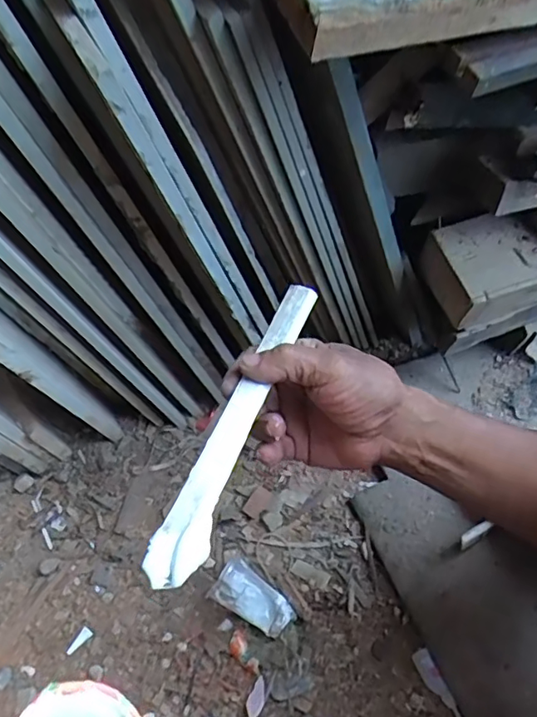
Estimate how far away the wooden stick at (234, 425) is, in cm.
35.2
